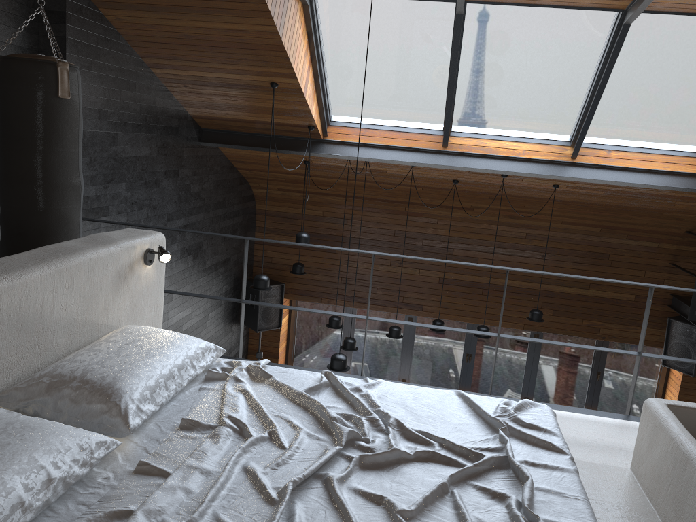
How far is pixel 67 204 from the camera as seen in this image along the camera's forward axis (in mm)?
3415

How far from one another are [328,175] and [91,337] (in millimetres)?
5395

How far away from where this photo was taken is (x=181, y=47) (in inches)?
196

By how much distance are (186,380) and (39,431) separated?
0.74 m

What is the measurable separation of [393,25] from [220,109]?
76.6 inches

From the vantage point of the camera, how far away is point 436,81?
5.88 metres

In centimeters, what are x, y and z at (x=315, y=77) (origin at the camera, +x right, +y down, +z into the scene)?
(-31, -176, 582)

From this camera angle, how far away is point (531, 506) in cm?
179

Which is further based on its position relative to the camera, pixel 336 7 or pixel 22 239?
pixel 336 7

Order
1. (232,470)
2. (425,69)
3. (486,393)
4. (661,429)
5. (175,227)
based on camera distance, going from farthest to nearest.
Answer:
(486,393), (175,227), (425,69), (661,429), (232,470)

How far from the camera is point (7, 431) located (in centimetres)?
164

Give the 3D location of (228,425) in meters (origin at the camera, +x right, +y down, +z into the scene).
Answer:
(-0.41, 0.57, 2.07)

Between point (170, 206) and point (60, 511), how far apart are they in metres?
4.86

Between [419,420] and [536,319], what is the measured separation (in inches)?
204

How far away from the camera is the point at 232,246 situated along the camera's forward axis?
26.8 feet

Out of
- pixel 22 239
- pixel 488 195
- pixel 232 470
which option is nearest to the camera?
pixel 232 470

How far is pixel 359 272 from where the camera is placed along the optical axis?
8.97 metres

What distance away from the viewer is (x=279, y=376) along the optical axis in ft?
8.57

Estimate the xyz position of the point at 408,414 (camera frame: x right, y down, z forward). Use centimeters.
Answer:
(24, 60, 235)

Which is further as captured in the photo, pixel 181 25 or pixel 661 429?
pixel 181 25

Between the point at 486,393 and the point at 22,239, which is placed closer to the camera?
the point at 22,239

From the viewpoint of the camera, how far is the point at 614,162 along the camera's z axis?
6116 mm

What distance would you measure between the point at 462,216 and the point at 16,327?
6937 mm
